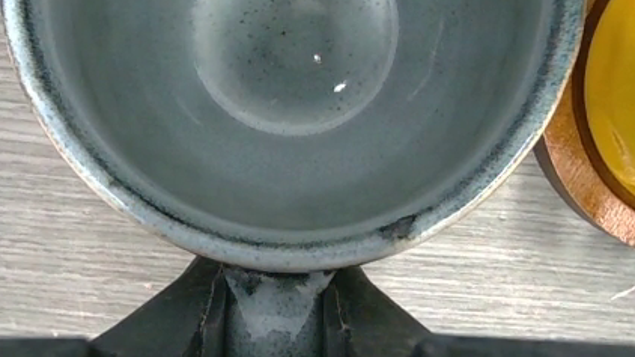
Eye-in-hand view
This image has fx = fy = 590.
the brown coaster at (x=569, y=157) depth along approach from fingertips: 2.8 centimeters
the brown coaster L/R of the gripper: right
